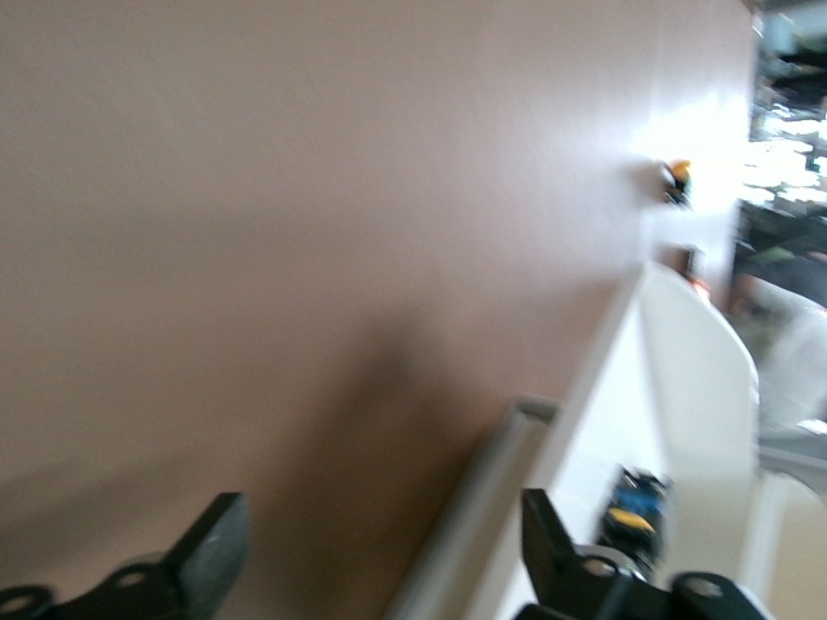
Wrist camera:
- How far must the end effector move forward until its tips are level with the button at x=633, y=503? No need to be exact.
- Around 0.15 meters
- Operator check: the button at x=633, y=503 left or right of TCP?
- Right
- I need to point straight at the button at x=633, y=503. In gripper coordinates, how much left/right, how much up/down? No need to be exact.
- Right by 0.15 meters; down by 0.07 meters
